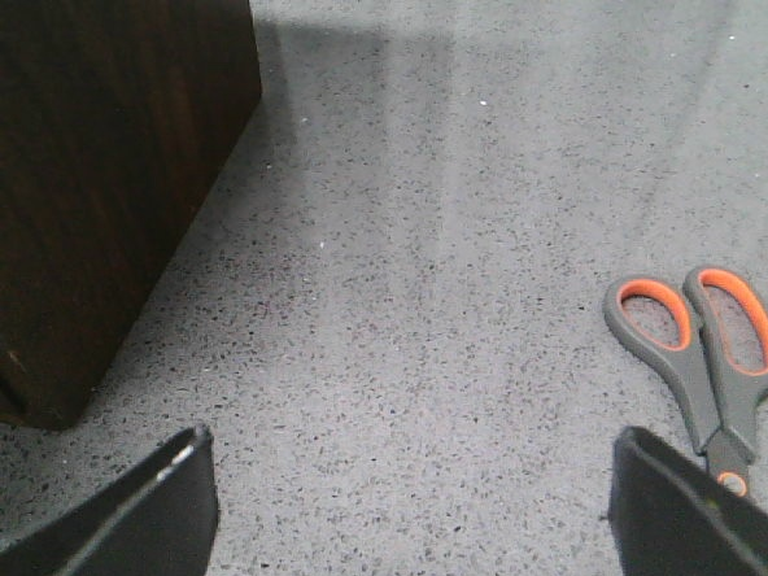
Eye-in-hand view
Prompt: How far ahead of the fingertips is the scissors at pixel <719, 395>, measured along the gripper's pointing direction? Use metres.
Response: Approx. 0.141 m.

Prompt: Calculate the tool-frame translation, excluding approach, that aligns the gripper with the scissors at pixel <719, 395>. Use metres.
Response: Right: 0.129 m, then down: 0.064 m.

